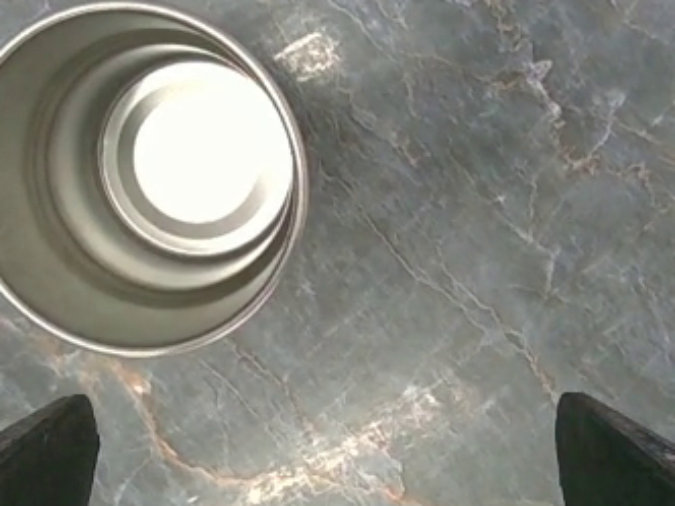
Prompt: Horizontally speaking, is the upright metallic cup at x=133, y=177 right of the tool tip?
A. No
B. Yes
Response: A. No

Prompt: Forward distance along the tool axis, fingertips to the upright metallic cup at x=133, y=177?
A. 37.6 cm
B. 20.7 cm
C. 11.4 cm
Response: C. 11.4 cm

